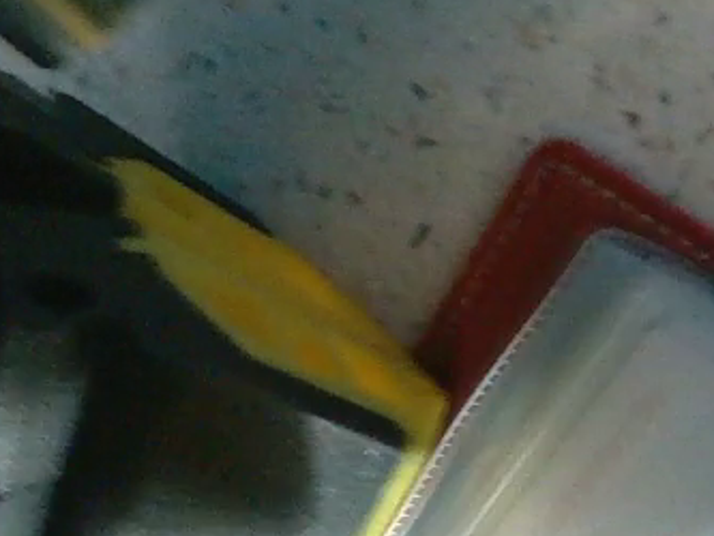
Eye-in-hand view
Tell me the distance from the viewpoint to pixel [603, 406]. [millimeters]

approx. 121 mm

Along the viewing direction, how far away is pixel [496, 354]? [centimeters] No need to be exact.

approx. 13 cm

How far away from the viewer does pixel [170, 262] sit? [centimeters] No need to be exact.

approx. 9 cm

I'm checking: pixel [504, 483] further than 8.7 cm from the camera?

yes

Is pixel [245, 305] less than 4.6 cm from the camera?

no

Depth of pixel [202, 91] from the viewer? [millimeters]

approx. 140 mm

